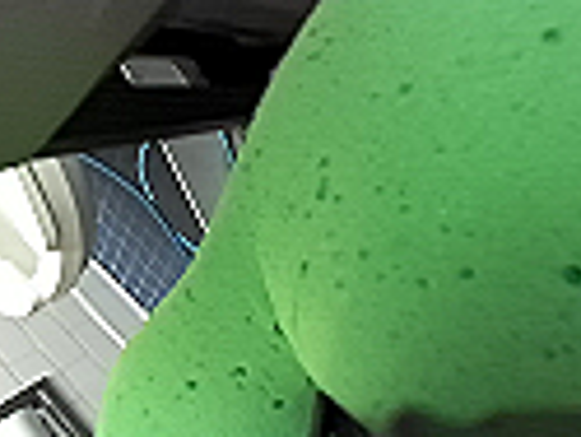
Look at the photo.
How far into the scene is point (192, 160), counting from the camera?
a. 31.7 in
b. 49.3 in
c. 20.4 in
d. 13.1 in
c
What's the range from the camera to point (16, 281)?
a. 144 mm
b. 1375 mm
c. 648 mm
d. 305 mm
c
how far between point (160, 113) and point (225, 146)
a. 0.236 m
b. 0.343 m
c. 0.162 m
b
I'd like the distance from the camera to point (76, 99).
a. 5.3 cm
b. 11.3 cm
b
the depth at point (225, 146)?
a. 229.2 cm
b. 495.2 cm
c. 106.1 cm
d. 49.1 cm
d
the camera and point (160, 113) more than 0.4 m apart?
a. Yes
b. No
b
